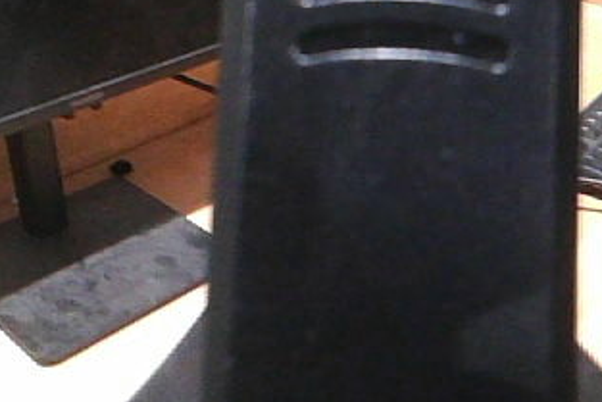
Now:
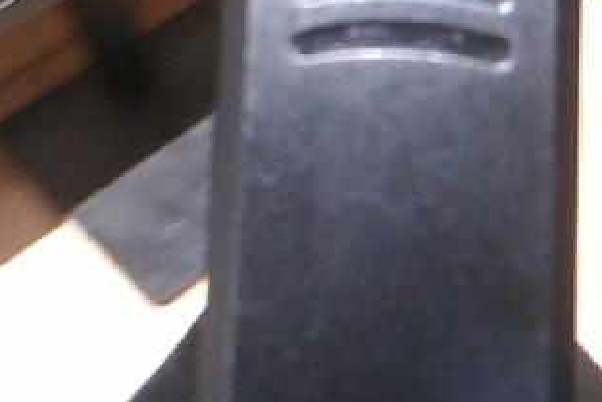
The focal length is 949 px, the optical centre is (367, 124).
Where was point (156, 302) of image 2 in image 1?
[48, 363]
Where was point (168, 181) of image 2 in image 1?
[65, 289]
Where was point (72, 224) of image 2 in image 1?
out of view
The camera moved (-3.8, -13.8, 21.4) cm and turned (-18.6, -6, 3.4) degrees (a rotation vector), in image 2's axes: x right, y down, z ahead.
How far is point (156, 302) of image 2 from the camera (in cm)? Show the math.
Match in image 1: (48, 363)
Lens distortion: small
With the camera's turn undone = (48, 363) rotated by (18.6, 6, -3.4) degrees = (168, 62)
Parallax in y = 62 - 302 = -240 px
Pixels from centre = 62 - 124 = -62 px
Depth = (focal length × move down - pixels from centre × move ahead) / parallax = (949 × (-13.8) - (-62) × 21.4) / (-240) = (-13096.2 - (-1326.8)) / (-240) = -11769.4 / (-240) = 49.0 cm
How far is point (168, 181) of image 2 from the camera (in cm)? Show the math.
Match in image 1: (65, 289)
Lens distortion: small
With the camera's turn undone = (65, 289) rotated by (18.6, 6, -3.4) degrees = (174, -8)
Parallax in y = -8 - 181 = -189 px
Pixels from centre = -8 - 124 = -132 px
Depth = (focal length × move down - pixels from centre × move ahead) / parallax = (949 × (-13.8) - (-132) × 21.4) / (-189) = (-13096.2 - (-2824.8)) / (-189) = -10271.4 / (-189) = 54.3 cm
